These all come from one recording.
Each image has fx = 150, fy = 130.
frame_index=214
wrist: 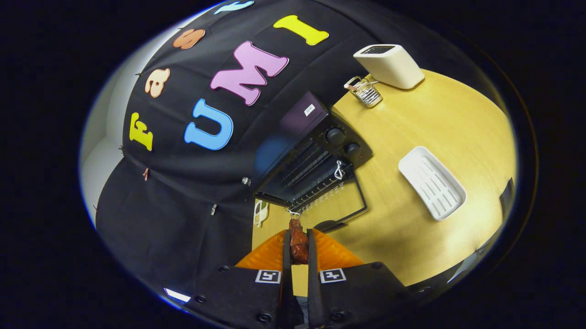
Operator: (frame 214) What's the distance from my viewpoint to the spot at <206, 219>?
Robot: 89.3 cm.
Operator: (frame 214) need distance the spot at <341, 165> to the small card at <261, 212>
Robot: 52.8 cm.
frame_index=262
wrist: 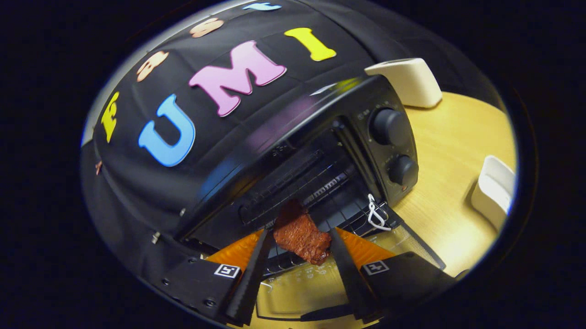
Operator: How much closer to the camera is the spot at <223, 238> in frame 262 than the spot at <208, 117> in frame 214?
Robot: 50.5 cm.
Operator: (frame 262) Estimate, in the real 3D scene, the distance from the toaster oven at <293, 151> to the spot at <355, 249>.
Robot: 9.6 cm.
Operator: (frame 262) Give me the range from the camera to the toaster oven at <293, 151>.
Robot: 10.3 cm.
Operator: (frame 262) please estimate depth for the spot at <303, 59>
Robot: 49.5 cm.
